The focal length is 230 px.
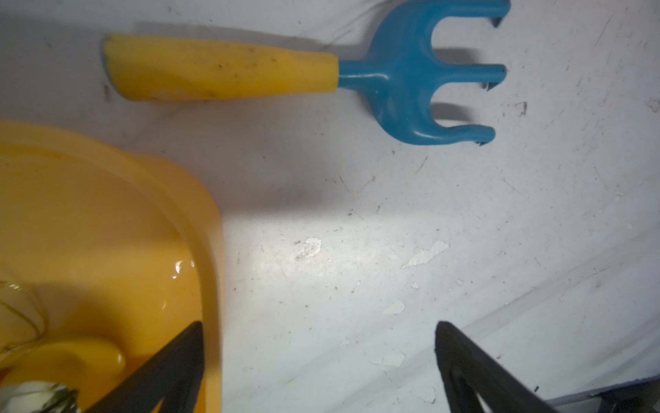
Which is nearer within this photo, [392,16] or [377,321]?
[392,16]

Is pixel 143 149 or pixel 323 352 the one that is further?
pixel 323 352

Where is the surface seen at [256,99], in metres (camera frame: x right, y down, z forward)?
(-0.039, -0.054, 0.128)

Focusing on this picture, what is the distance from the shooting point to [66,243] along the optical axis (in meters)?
0.124

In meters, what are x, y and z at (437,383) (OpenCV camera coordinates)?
(0.101, 0.152, 0.208)

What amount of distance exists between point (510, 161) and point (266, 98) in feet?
0.571

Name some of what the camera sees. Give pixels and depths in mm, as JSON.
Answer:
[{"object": "yellow tray", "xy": [107, 213], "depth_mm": 124}, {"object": "yellow handle", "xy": [227, 67], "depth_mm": 104}]

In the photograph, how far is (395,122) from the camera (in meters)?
0.128

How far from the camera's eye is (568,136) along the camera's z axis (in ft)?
0.570

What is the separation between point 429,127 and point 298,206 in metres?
0.087

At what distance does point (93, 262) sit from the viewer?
5.06 inches

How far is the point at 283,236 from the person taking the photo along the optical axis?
149mm

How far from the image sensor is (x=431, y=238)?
0.171 metres

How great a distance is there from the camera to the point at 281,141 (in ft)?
0.446

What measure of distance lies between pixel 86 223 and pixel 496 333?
0.310m

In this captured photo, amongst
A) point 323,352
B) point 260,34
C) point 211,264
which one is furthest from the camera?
point 323,352

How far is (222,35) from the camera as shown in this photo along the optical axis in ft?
0.389

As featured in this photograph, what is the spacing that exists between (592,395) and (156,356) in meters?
0.431
